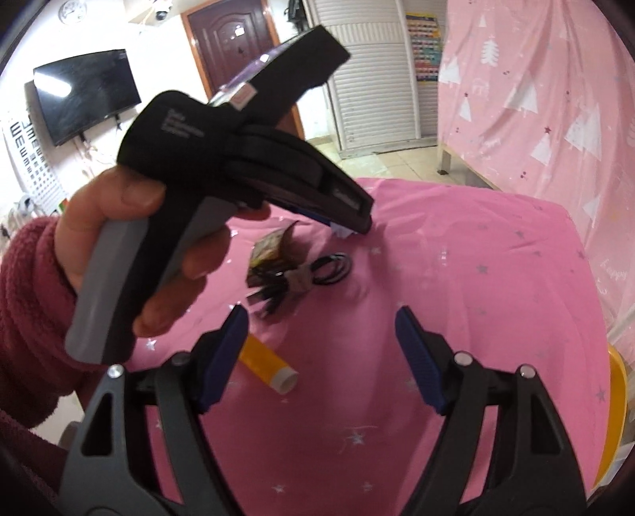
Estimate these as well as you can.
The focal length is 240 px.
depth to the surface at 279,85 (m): 0.09
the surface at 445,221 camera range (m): 0.21
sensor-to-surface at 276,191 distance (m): 0.10
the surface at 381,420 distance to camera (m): 0.11
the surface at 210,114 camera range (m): 0.07
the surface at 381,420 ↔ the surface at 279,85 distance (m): 0.17
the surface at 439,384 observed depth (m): 0.06
